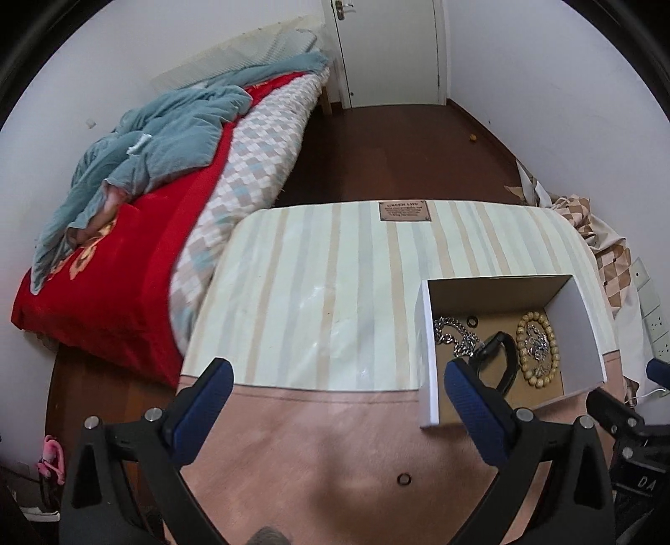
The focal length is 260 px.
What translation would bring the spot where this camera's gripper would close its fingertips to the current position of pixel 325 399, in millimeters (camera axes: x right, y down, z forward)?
(-11, 79, 108)

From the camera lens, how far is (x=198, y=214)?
0.391 m

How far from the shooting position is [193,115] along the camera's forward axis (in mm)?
508

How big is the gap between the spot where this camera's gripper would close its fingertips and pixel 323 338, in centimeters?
14.8

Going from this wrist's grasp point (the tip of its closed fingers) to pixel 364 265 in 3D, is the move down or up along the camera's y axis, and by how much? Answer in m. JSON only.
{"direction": "up", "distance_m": 0.060}

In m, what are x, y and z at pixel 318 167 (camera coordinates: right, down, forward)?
(-0.105, -0.656, 1.326)

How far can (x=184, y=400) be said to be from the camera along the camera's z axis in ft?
0.229

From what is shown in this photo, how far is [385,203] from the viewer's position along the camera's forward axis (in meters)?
0.381

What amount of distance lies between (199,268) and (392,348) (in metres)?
0.289

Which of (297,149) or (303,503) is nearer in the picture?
(303,503)

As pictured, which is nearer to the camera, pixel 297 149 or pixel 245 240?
pixel 245 240

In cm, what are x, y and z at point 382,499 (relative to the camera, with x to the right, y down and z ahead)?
(4.2, 19.8, 17.3)

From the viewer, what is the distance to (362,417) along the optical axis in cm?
22.3

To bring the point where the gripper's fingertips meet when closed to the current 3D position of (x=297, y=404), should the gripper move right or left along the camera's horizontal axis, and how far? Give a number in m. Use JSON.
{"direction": "left", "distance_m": 0.039}

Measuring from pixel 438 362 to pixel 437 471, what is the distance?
11.3 cm

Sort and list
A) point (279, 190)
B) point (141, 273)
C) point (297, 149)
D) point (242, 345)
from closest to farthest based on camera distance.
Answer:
point (242, 345) < point (141, 273) < point (279, 190) < point (297, 149)

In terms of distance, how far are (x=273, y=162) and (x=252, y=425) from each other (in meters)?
0.528

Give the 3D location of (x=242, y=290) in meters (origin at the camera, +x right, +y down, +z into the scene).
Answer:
(-0.127, 0.008, 0.331)

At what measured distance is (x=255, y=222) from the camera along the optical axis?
40.2 cm

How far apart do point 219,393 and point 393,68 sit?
7.851 feet

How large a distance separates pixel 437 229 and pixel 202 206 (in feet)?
1.302

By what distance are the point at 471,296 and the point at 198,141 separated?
2.084 feet

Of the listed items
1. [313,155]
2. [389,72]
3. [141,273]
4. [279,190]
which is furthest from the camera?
[389,72]

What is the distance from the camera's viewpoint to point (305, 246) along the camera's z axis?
0.356 m

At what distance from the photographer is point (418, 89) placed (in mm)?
1683

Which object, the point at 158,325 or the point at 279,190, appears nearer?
the point at 158,325

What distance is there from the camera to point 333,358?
26.2 cm
